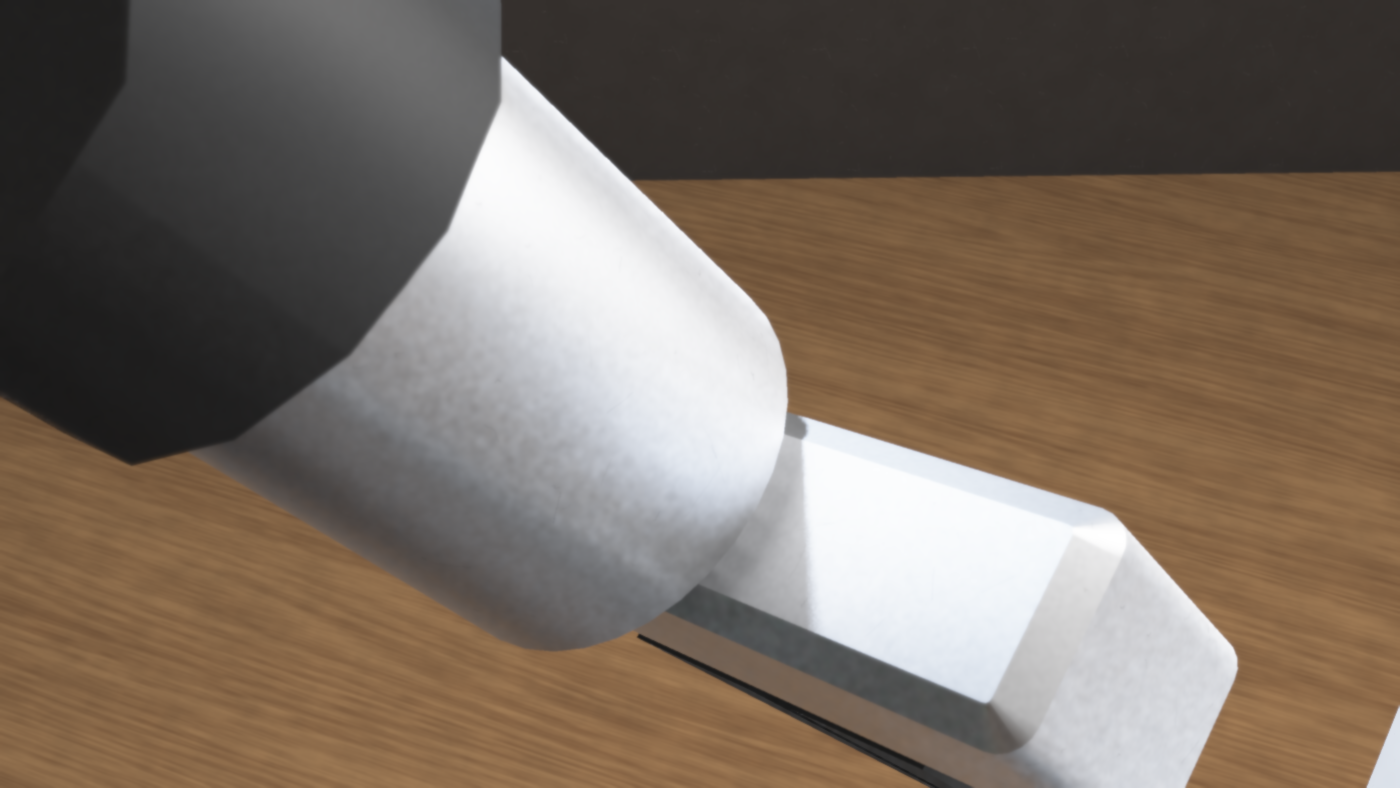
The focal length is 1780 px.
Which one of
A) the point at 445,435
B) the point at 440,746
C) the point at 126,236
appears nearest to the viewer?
the point at 126,236

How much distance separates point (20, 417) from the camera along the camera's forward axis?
2331mm

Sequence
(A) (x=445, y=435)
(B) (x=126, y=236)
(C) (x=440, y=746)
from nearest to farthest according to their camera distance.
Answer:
(B) (x=126, y=236)
(A) (x=445, y=435)
(C) (x=440, y=746)

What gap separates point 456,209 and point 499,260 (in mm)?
11

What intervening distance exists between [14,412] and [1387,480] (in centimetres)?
179.3

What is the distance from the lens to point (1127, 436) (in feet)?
7.71

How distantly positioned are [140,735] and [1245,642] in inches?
49.21

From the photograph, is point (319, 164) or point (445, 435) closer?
point (319, 164)

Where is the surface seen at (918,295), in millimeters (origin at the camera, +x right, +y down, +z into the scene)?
(319, -144, 2589)

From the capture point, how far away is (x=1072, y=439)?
2343 millimetres

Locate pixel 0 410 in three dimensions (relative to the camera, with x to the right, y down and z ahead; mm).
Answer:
(-922, 22, 2342)

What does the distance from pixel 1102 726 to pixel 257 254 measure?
0.10 metres

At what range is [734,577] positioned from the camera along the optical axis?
0.20 meters

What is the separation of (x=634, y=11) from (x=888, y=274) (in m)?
0.54

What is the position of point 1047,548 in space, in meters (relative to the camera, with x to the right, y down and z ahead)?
(0.034, 0.015, 0.176)

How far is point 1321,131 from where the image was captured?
9.285ft

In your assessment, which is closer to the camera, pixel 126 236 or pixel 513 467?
pixel 126 236

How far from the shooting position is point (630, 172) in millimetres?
2806

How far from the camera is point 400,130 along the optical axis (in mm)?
148

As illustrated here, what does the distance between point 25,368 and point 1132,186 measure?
2.81m

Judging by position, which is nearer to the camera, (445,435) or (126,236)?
(126,236)

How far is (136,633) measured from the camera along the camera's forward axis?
203.7 centimetres

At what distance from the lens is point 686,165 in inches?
110.38
